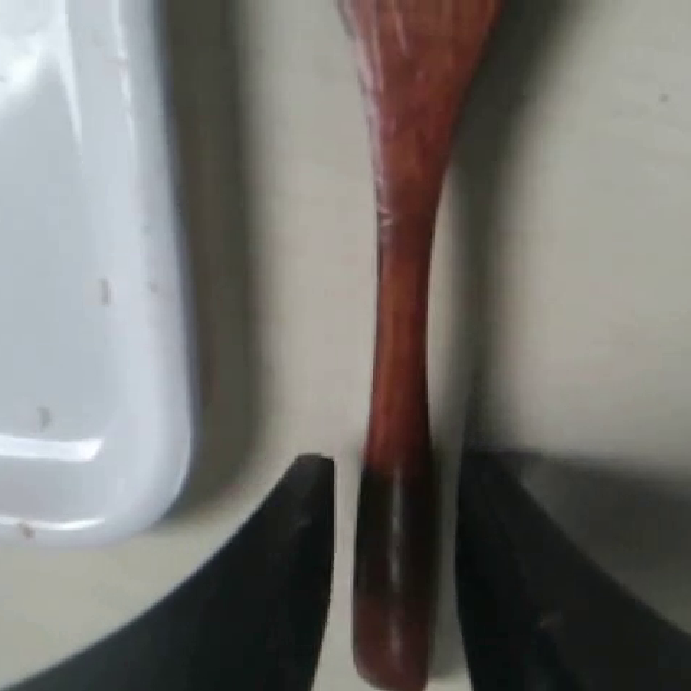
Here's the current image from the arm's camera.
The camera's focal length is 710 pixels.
**Question:** Tell me the gap between the fingertips and the wooden spoon.
**Answer:** Something like 7.2 cm.

